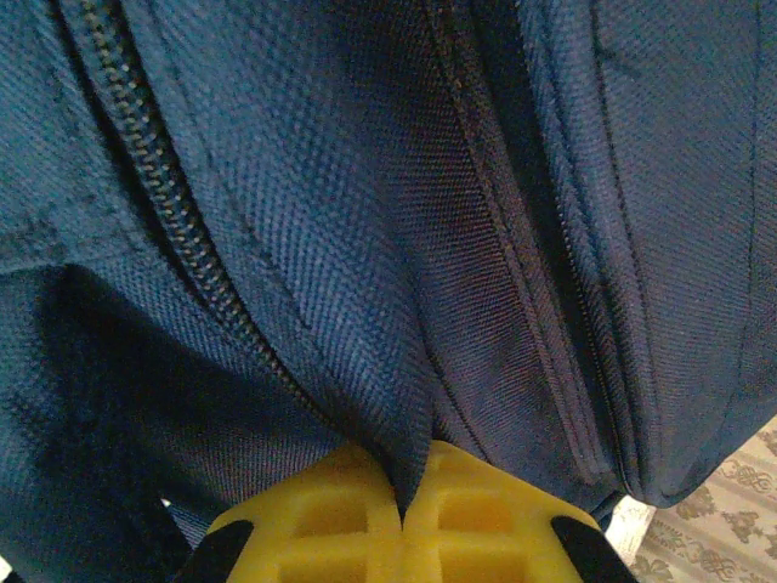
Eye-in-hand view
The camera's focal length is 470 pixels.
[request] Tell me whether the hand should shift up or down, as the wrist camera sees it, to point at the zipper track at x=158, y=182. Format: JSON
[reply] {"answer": "up"}
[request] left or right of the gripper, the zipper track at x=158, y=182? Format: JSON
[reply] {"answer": "left"}
